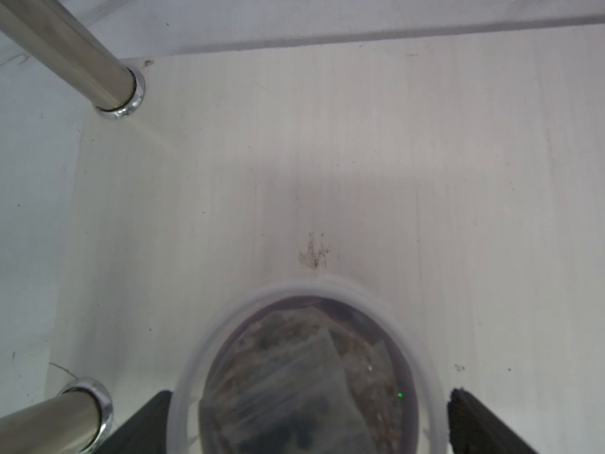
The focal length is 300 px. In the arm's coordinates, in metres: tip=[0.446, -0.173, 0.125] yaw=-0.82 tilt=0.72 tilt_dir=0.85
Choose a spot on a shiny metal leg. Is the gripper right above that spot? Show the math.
Shiny metal leg: at (16, 3)
Spot straight below the gripper: (316, 408)
Gap right in the image ≈ -0.108 m
Gap up in the image ≈ 0.131 m
Image right, in the arm's axes = (cos(yaw), sin(yaw)) = (cos(-0.82), sin(-0.82)) = (0.682, -0.731)
Image up, in the arm's axes = (-sin(yaw), cos(yaw)) = (0.731, 0.682)
Move = gap right · image right + gap up · image up = -0.108 · (0.682, -0.731) + 0.131 · (0.731, 0.682) = (0.022, 0.168) m
New position = tip + move = (0.446, -0.173) + (0.022, 0.168) = (0.468, -0.005) m
Length of the move = √(0.022² + 0.168²) = 0.169 m
Lined up (within 0.02 m)? 0.169 ≥ 0.02, so no
